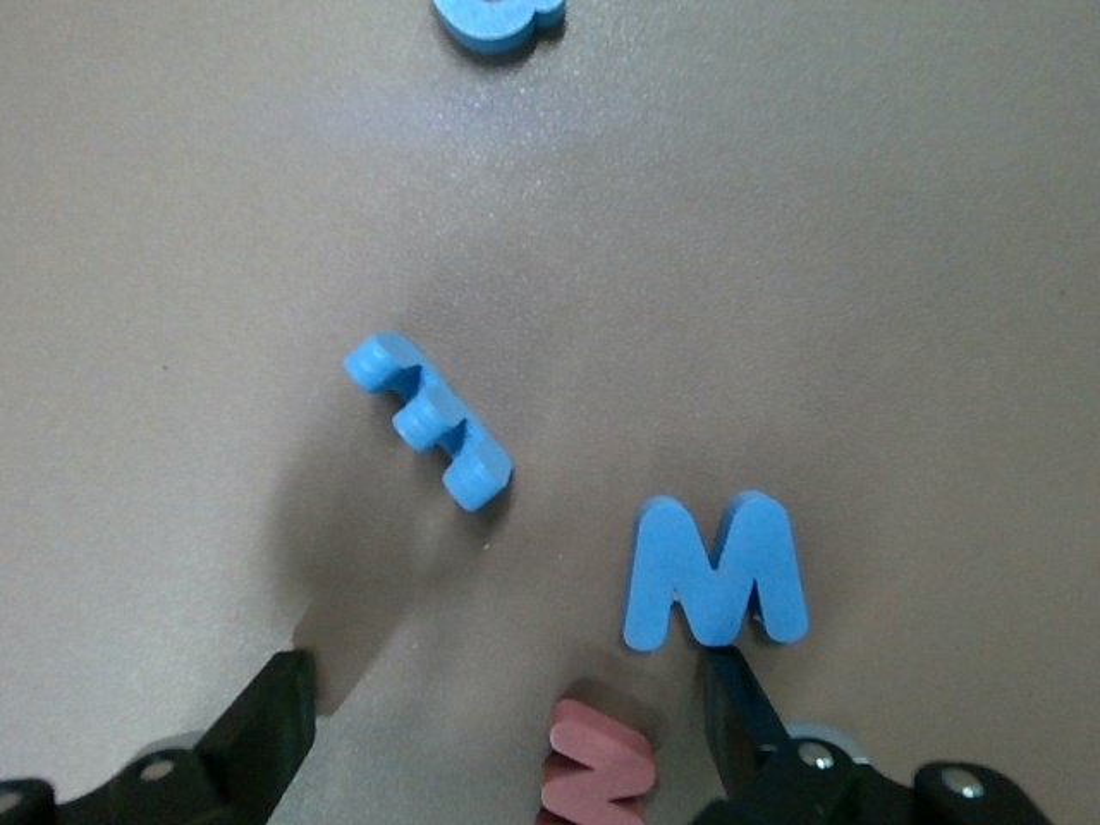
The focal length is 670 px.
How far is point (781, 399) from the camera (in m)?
0.140
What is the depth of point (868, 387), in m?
0.140
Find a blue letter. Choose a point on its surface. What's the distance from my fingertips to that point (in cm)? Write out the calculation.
Where the fingertips would meet: pixel (510, 657), depth ≈ 16.4 cm
Blue letter: pixel (753, 549), depth ≈ 13.6 cm
Ahead = object depth - fingertip depth = 13.6 - 16.4 = -2.8 cm
Right of the fingertips ≈ 5.2 cm
Down from the fingertips ≈ -3.2 cm
Straight-line distance = √(ahead² + right² + down²) = √((-2.8)² + 5.2² + (-3.2)²) = 6.7 cm
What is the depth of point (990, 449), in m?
0.141
